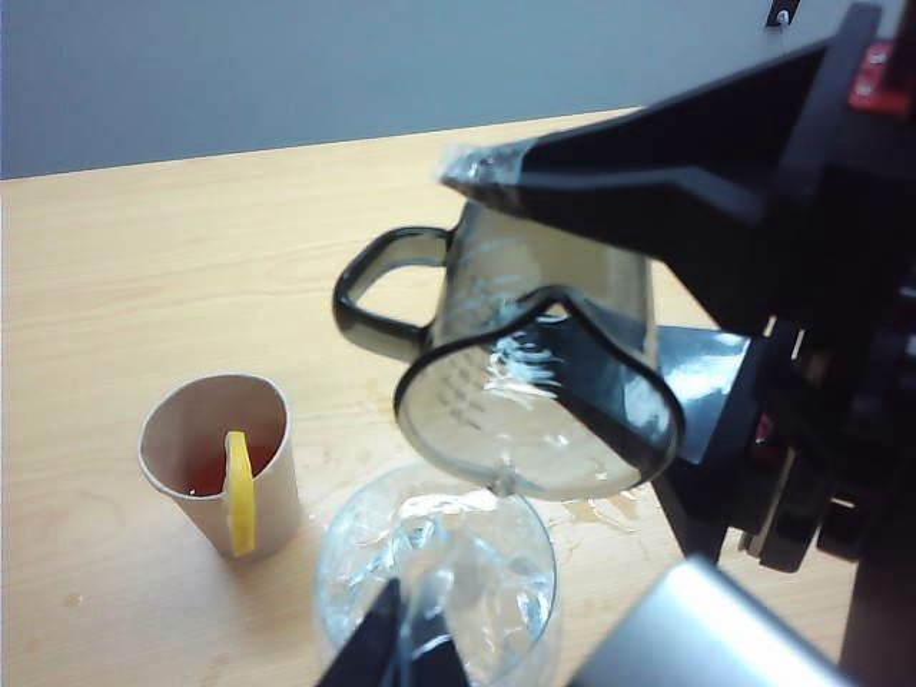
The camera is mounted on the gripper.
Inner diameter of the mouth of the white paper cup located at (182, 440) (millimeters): 70
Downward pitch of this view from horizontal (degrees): 48
